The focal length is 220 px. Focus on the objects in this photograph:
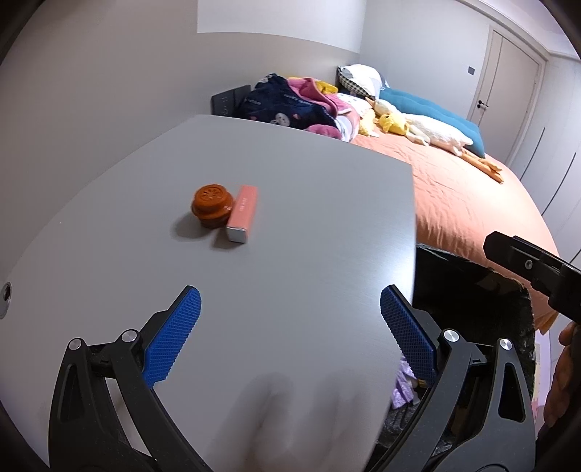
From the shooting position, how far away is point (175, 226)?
0.22 m

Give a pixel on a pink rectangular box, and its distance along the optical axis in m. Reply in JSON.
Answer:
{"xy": [242, 212], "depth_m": 0.217}

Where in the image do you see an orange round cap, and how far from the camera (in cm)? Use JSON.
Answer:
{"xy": [212, 205], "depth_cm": 20.4}

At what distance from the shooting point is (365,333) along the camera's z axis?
0.16m

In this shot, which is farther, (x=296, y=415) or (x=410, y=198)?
(x=410, y=198)

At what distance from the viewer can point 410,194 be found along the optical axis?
0.987ft

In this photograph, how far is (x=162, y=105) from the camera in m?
0.36

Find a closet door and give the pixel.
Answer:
(508, 80)

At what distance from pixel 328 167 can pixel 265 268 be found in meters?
0.19

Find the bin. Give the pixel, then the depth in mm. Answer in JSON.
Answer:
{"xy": [472, 269], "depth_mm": 335}

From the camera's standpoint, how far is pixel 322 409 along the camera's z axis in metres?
0.12

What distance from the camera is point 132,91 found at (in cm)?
27.3

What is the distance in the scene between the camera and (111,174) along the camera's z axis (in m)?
0.29

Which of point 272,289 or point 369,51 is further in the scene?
point 369,51

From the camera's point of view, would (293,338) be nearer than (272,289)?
Yes

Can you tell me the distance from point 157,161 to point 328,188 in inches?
11.23

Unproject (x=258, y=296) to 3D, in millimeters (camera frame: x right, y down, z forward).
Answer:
(-29, 55, 179)

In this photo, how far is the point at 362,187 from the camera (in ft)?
0.98

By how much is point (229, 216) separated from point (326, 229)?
0.10m

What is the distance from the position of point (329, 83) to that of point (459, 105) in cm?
199.1

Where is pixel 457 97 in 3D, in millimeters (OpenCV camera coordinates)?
(2073, -1668, 1855)
